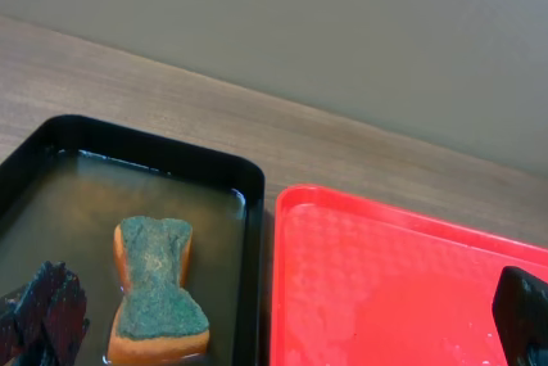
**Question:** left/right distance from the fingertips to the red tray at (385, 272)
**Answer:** right by 0.087 m

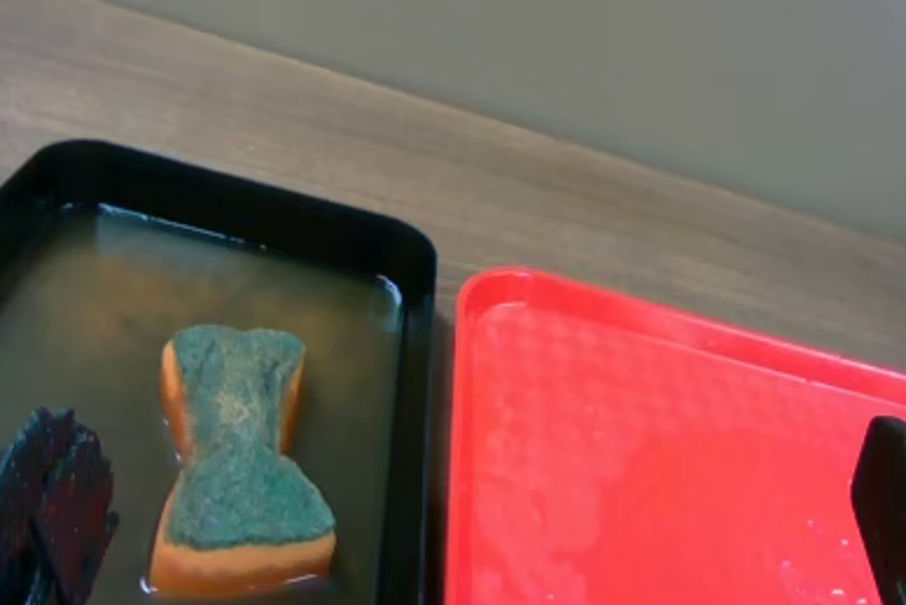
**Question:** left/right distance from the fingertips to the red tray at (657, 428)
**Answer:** right by 0.087 m

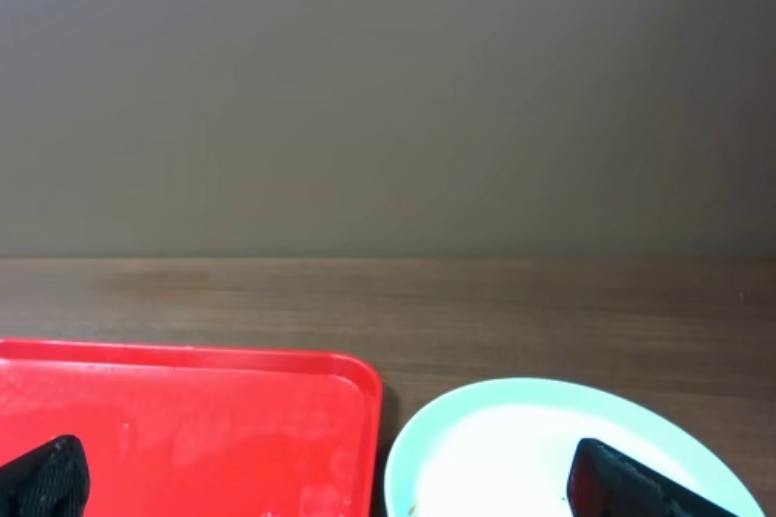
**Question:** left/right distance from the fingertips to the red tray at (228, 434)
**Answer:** left by 0.073 m

